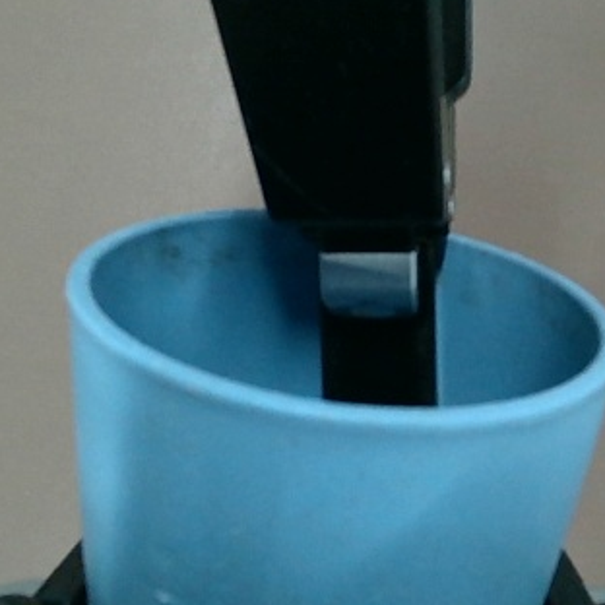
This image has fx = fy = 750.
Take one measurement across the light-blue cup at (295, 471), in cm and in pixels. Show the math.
Physical span ≈ 6.8 cm
Edges: (80, 471), (584, 471)
Span in pixels = 584 − 80 = 504 px
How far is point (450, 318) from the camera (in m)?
0.150
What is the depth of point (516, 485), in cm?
9.3
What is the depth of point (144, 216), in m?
0.514
